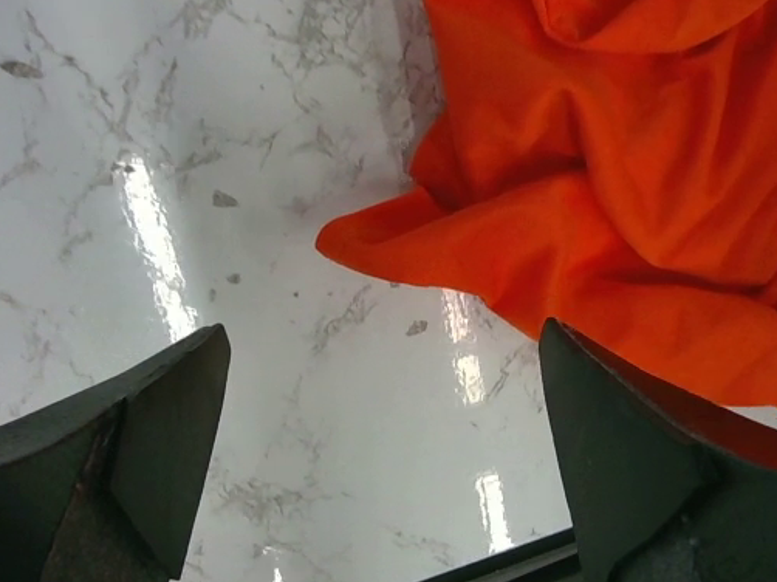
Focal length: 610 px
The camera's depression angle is 69 deg.
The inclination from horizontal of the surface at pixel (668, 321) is 23 deg.
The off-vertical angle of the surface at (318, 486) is 90 deg.
